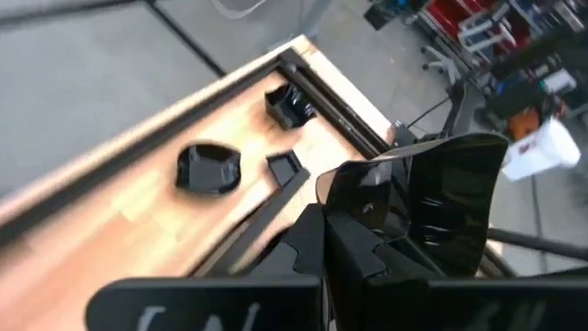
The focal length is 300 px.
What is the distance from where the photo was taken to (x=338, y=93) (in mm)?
701

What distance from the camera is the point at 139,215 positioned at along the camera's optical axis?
13.94 inches

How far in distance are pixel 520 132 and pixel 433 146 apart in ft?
13.471

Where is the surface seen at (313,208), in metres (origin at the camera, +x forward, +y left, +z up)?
(0.100, -0.007, -0.014)

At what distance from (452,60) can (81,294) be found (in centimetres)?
402.5

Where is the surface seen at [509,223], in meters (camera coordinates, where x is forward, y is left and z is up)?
(2.607, -1.905, -0.516)

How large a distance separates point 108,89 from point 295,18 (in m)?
1.647

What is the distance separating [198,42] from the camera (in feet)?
5.788

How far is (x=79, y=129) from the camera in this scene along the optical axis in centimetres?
118.4

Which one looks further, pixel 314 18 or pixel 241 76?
pixel 314 18

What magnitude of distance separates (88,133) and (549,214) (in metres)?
4.140

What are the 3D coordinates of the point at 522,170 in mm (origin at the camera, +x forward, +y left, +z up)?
(2950, -2283, -46)

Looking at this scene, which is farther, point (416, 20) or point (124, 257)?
point (416, 20)

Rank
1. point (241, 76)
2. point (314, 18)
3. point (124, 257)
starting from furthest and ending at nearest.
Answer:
point (314, 18) → point (241, 76) → point (124, 257)

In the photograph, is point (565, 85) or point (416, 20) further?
point (416, 20)

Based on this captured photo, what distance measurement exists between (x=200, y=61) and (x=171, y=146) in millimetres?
1441

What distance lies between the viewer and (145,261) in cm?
33.5

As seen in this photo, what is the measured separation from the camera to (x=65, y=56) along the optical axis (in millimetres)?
1302

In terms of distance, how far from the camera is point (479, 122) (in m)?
3.498

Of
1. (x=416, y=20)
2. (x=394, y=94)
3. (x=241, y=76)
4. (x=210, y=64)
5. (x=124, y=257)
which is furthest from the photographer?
(x=416, y=20)

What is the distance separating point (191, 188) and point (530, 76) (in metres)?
3.843

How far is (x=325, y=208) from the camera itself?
0.330 feet

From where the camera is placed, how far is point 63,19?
1.377m
